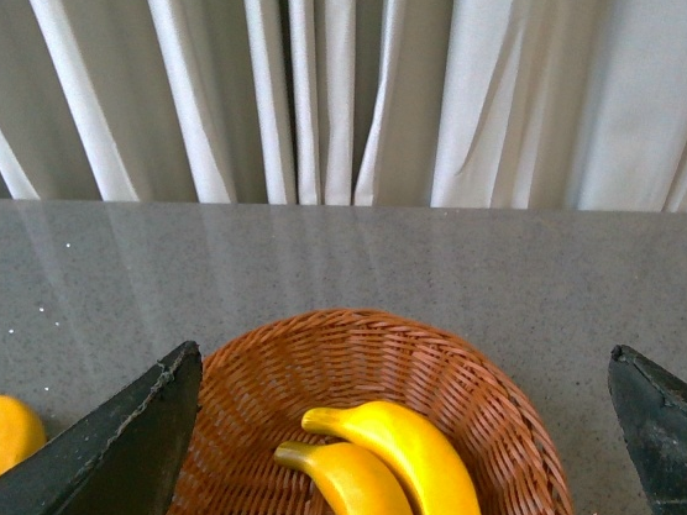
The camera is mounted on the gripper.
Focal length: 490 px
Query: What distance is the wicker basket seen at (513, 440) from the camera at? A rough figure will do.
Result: About 29 cm.
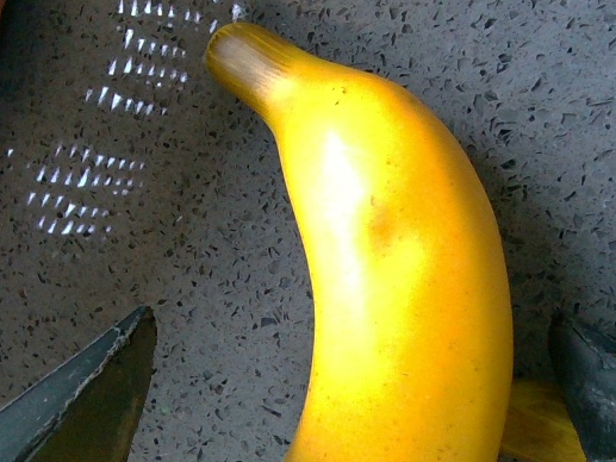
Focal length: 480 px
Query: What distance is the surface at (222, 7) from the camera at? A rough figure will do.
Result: About 13 cm.
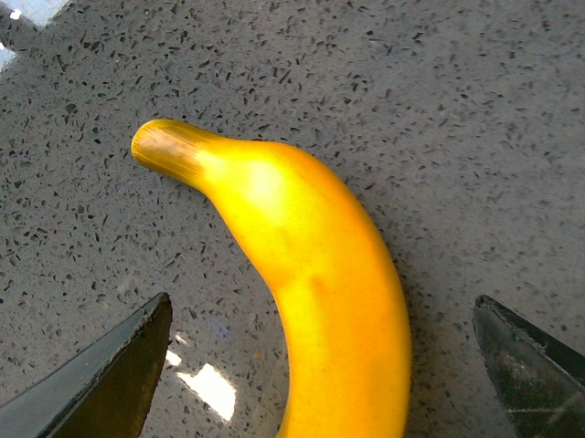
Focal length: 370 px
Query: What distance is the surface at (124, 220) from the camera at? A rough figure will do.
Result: About 12 cm.
